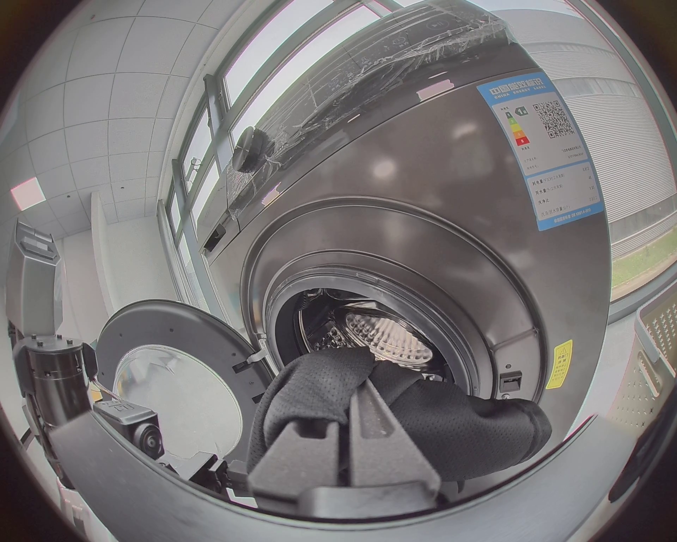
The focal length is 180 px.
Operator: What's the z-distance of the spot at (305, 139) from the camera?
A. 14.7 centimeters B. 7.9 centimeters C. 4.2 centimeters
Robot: A
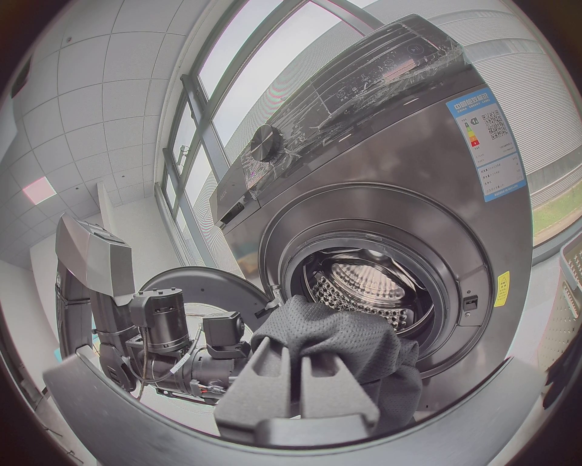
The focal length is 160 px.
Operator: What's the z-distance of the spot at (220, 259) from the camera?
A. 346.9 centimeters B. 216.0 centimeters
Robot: B
